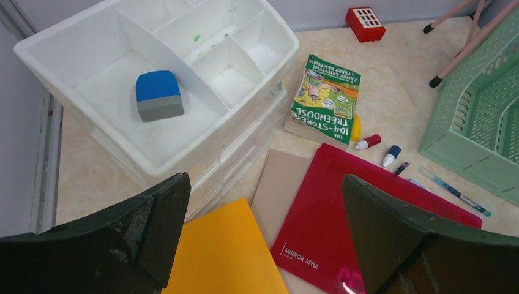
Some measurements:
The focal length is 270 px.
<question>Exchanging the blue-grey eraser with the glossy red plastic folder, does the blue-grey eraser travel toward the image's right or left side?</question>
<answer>right</answer>
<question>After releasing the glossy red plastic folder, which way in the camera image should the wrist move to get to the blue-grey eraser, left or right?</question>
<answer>left</answer>
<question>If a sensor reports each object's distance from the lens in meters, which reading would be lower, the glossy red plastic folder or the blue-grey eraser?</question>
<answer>the blue-grey eraser</answer>
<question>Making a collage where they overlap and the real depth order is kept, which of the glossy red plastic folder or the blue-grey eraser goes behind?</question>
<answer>the glossy red plastic folder</answer>
